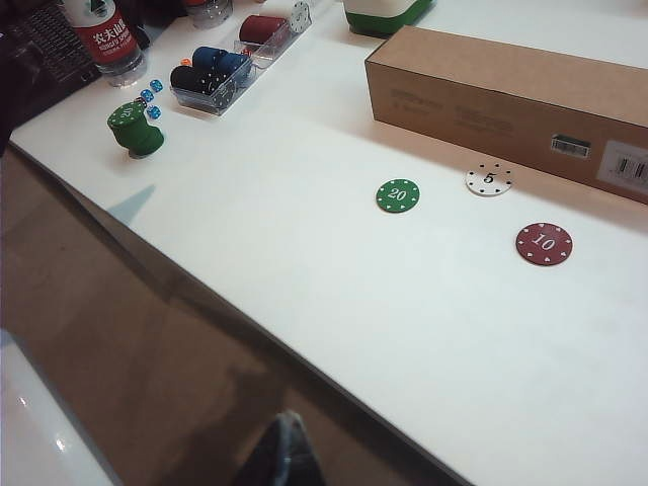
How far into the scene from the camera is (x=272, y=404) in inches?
41.23

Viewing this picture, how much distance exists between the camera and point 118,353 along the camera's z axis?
1242 mm

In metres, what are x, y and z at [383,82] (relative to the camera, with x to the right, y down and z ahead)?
(0.051, -0.151, 0.437)

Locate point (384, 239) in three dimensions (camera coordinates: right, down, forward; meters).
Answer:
(0.046, -0.002, 0.387)

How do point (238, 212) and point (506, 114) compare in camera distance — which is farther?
point (238, 212)

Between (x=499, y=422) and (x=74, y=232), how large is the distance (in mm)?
1645

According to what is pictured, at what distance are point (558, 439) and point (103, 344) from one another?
1.267m

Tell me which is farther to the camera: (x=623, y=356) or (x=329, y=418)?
(x=329, y=418)

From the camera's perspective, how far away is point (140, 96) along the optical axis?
0.605 metres

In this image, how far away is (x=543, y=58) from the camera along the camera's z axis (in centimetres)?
37.7

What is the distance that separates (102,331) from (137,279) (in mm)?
174

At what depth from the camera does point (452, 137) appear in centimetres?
43.1

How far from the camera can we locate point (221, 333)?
47.17 inches

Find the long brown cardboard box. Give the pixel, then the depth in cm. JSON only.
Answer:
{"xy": [506, 90], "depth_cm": 36.4}

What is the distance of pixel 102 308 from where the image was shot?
135.5cm

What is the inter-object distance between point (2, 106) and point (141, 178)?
0.198 metres

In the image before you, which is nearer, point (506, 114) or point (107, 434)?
point (506, 114)

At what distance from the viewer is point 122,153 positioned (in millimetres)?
555
